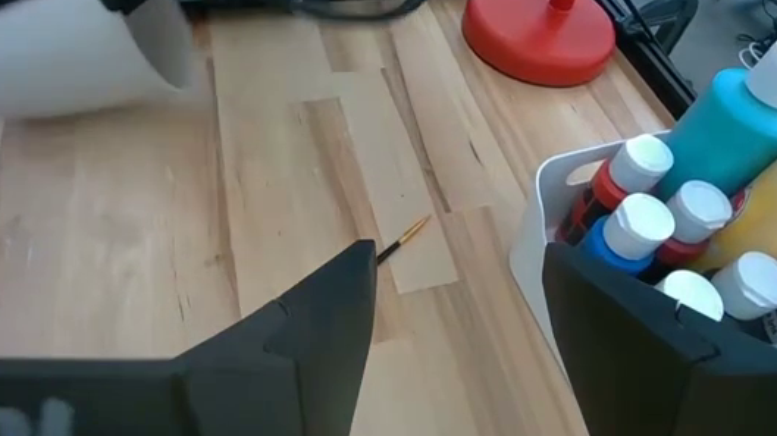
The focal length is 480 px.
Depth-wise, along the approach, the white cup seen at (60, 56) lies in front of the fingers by 192 mm.
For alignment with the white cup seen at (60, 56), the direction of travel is left.
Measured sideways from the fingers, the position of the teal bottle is 141 mm right.
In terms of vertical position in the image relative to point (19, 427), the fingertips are further up.
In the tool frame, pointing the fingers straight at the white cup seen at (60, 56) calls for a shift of 224 mm left and 37 mm up.
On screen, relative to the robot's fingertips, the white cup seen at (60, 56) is higher.
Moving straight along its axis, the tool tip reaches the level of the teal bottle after 127 mm.
